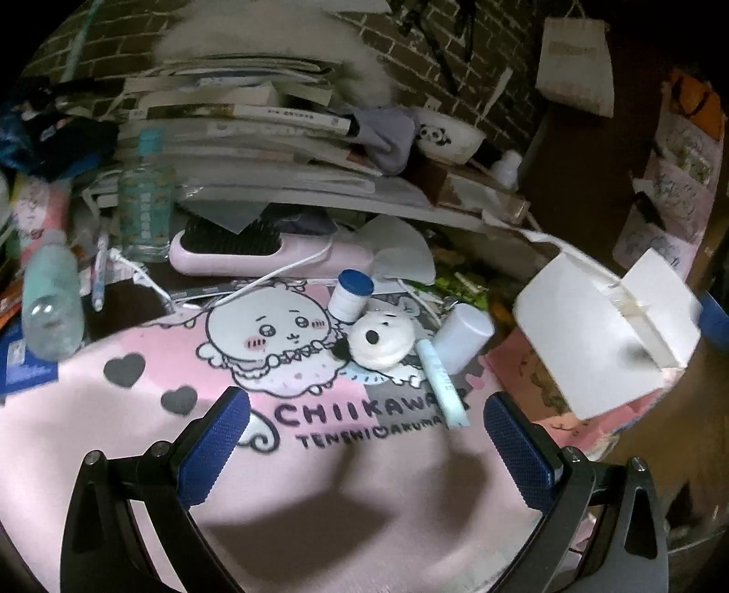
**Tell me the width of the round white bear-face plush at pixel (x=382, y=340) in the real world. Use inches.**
2.0 in

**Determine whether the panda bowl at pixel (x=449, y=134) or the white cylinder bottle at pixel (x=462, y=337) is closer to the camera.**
The white cylinder bottle

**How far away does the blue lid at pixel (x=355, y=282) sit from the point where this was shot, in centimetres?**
22.1 cm

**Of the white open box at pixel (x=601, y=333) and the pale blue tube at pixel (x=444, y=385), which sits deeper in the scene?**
The pale blue tube

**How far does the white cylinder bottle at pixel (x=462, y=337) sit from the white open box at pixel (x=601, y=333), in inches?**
4.4 in

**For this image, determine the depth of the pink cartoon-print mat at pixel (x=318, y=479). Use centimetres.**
12.8 cm

